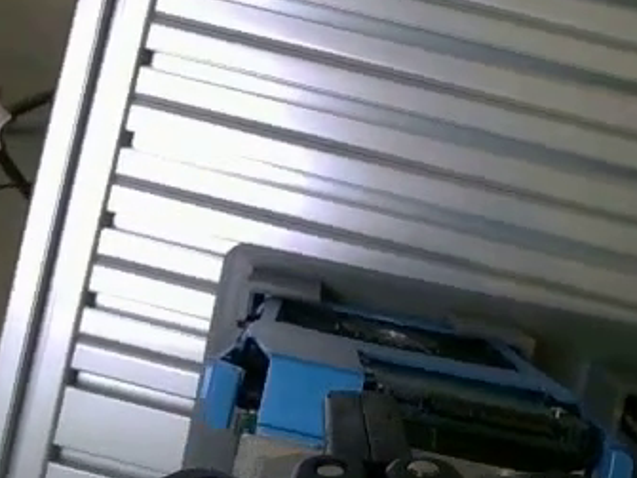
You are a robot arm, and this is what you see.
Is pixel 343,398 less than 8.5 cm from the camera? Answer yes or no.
no
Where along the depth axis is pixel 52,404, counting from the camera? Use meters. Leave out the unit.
0.368
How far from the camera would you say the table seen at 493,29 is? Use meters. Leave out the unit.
0.352
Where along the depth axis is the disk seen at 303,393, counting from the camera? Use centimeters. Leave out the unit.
20.1
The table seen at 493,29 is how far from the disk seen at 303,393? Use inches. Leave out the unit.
8.8
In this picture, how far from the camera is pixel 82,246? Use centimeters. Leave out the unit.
36.2
